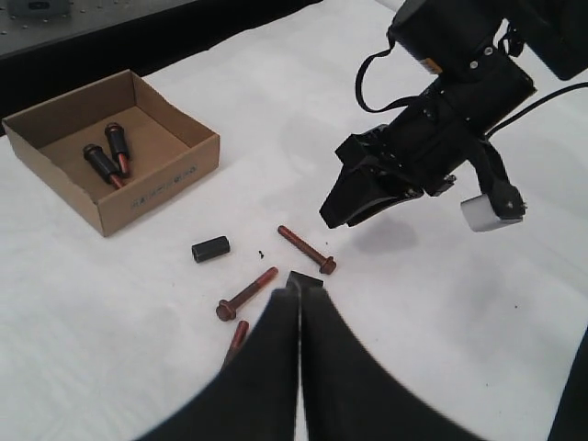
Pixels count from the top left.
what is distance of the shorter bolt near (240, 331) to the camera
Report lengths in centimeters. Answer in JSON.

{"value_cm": 39.1}

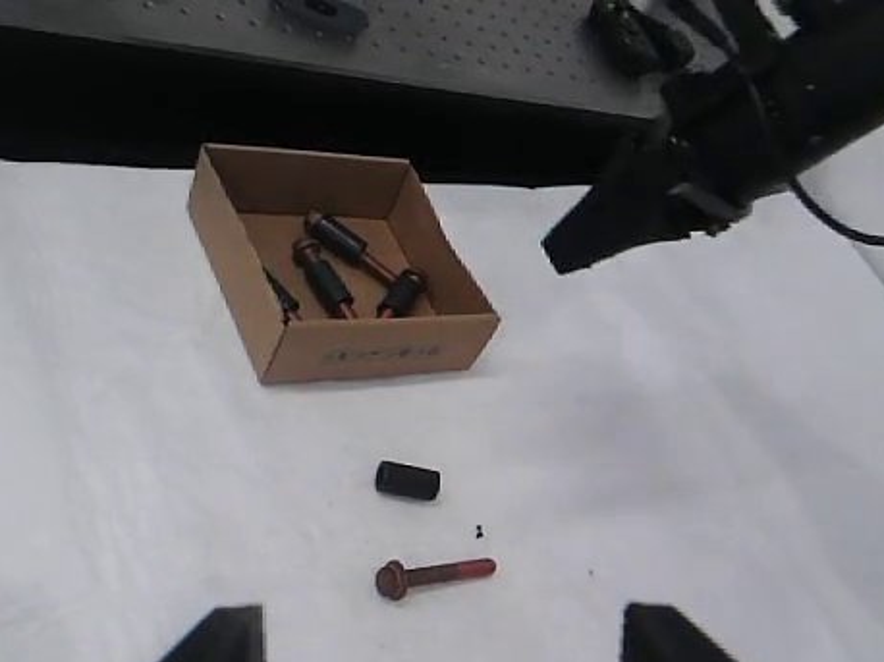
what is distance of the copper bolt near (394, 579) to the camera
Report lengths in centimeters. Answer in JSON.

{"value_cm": 47.7}

